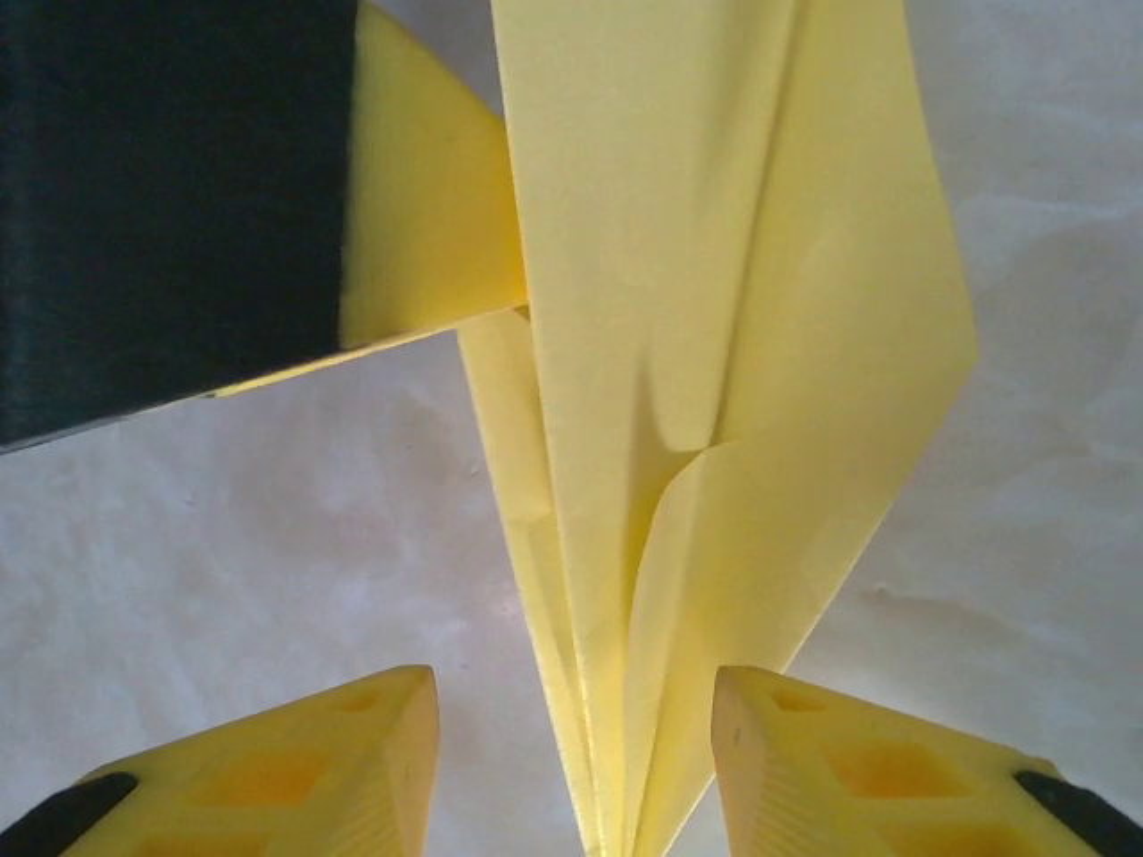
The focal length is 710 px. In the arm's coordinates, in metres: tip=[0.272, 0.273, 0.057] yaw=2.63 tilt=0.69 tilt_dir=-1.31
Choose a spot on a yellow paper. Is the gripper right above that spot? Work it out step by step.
Yellow paper: at (752, 320)
Spot straight below the gripper: (661, 648)
Offset right in the picture: about 0.015 m
Offset up in the picture: about 0.055 m
Picture right, in the arm's axes = (cos(yaw), sin(yaw)) = (cos(2.63), sin(2.63)) = (-0.872, 0.490)
Picture up, in the arm's axes = (-sin(yaw), cos(yaw)) = (-0.490, -0.872)
Move = offset right * picture right + offset up * picture up = 0.015 * (-0.872, 0.490) + 0.055 * (-0.490, -0.872) = (-0.040, -0.041) m
Goal = tip + move = (0.272, 0.273) + (-0.040, -0.041) = (0.232, 0.232) m
Distance to move = sqrt((-0.040)^2 + (-0.041)^2) = 0.057 m
Lined up (within 0.02 m)? 0.057 >= 0.02, so no
